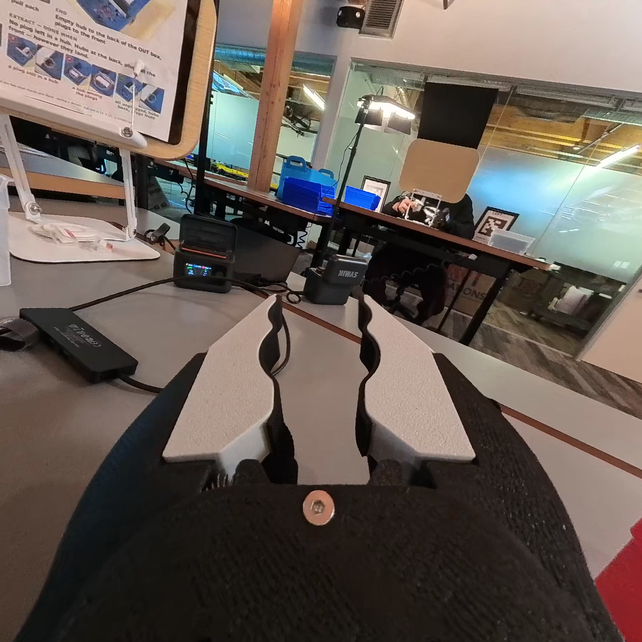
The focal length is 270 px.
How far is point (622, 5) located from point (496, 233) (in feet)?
9.04

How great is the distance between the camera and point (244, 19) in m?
3.56

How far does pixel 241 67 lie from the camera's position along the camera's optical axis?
428.0cm

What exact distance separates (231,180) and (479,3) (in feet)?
9.82

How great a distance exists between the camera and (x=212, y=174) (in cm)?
235.6

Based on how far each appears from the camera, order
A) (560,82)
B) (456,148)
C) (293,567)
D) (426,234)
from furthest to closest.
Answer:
(560,82)
(426,234)
(456,148)
(293,567)

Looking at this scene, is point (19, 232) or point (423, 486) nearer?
point (423, 486)

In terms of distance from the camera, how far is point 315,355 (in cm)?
30.9

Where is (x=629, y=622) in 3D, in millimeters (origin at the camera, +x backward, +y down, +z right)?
(-123, 138, 141)

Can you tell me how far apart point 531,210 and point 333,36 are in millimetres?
3091

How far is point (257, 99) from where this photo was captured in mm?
4198

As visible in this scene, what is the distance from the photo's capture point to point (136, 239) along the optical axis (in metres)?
0.48

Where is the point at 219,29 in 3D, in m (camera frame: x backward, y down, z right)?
(-3.733, -4.044, -1.411)

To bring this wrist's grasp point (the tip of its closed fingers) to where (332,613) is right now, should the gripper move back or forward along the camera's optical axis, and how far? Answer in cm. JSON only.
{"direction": "back", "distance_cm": 11.5}

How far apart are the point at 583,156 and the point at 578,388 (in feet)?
7.69

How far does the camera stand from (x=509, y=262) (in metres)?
1.36

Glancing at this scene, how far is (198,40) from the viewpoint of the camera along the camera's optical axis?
0.36 meters

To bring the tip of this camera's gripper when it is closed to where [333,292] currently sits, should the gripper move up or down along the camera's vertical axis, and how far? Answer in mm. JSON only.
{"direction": "up", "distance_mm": 34}

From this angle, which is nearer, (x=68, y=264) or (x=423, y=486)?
(x=423, y=486)

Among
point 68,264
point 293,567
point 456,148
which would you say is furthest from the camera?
point 456,148

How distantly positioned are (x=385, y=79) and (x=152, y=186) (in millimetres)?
3016

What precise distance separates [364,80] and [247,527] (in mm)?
4558

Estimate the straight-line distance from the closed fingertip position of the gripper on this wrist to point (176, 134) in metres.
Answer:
0.38

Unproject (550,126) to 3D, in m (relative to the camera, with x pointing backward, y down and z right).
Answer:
(-2.803, -2.027, 2.385)

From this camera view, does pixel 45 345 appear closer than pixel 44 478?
No

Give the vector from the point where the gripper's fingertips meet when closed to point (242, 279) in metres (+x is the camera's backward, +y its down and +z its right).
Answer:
(-0.304, -0.057, -0.133)

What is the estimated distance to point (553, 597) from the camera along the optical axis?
0.04 m
